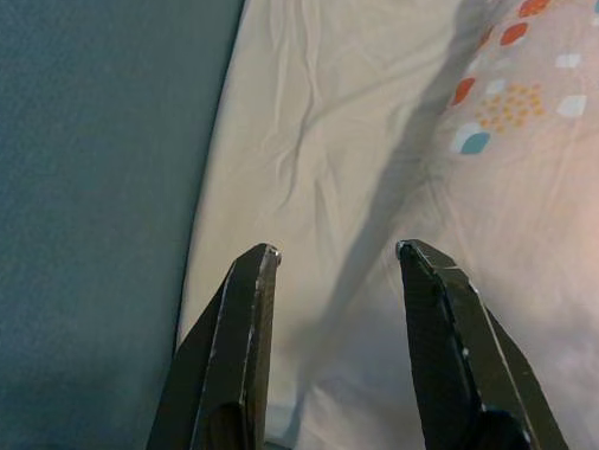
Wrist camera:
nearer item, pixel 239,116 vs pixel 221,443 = pixel 221,443
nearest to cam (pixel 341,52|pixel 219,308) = pixel 219,308
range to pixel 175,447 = 6.5 centimetres
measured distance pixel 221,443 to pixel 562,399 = 28.7 centimetres
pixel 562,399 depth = 29.1 centimetres
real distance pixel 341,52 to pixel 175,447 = 67.9 centimetres
